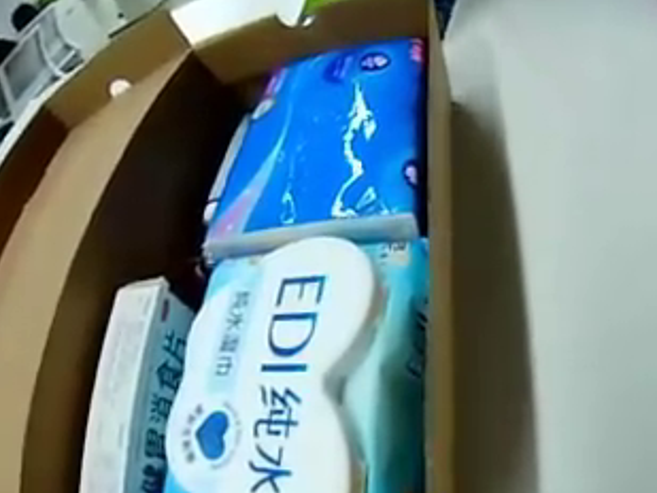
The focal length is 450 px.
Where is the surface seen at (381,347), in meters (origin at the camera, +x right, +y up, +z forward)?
(0.017, -0.032, 0.140)

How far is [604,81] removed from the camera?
0.255 metres

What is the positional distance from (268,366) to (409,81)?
15.3 centimetres

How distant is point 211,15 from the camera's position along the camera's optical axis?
0.580 meters

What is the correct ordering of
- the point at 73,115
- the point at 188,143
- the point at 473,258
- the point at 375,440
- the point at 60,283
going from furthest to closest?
the point at 73,115, the point at 188,143, the point at 473,258, the point at 60,283, the point at 375,440

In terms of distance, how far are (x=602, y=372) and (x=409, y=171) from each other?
0.117 meters

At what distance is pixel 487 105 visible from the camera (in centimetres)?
27.0

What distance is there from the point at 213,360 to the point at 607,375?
15.6 centimetres

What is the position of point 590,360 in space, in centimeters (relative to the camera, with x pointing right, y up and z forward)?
(10.8, -4.4, 16.0)

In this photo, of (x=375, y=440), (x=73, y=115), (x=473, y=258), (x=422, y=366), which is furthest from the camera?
(x=73, y=115)

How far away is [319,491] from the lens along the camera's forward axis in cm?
11.3

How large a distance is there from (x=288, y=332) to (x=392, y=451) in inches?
2.02

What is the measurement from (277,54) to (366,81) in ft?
0.247

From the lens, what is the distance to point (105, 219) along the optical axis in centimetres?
19.7

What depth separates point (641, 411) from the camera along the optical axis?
14.0 centimetres

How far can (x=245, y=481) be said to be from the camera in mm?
122

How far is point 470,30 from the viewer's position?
1.094 ft

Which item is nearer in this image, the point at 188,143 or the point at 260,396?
the point at 260,396

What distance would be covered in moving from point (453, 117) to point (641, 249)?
141 mm

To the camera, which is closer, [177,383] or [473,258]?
[177,383]

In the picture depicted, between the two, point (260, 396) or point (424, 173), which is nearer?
point (260, 396)

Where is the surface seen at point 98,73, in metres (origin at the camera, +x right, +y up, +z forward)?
(-0.176, 0.137, 0.290)

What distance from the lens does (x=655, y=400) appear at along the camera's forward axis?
0.140 meters
